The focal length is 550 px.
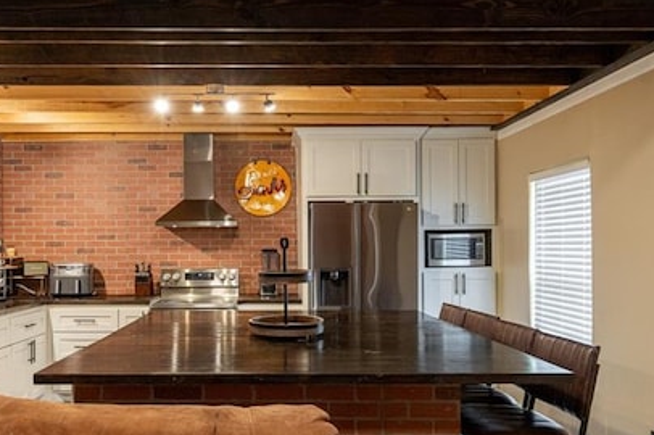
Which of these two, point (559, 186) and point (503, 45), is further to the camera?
point (559, 186)

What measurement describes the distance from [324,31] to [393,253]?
2666 millimetres

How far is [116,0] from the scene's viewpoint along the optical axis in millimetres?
2454

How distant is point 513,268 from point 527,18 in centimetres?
267

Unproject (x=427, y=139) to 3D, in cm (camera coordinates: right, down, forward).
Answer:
(90, -71, 515)

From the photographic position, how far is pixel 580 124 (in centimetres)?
386

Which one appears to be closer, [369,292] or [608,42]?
[608,42]

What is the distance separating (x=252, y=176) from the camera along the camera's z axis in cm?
547

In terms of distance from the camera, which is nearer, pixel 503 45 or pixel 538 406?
pixel 503 45

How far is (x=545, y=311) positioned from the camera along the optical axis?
4.36 metres

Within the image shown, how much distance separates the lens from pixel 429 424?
207 centimetres

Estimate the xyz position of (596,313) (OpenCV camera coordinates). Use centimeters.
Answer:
(166, 60, 362)

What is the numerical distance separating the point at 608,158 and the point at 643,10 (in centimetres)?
99

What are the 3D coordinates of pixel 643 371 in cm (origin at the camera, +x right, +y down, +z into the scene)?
(169, 83, 315)

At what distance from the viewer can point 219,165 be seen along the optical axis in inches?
216

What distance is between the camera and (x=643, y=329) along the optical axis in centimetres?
317

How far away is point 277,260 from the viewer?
5.38 metres

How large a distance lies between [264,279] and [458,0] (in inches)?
60.9

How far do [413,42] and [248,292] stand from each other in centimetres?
327

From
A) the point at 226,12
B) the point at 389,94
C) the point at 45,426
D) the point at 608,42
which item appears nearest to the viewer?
the point at 45,426

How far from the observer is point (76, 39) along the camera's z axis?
103 inches

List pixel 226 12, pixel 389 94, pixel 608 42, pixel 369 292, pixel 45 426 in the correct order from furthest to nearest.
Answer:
pixel 369 292 > pixel 389 94 > pixel 608 42 > pixel 226 12 > pixel 45 426

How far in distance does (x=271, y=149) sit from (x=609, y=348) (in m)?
3.39
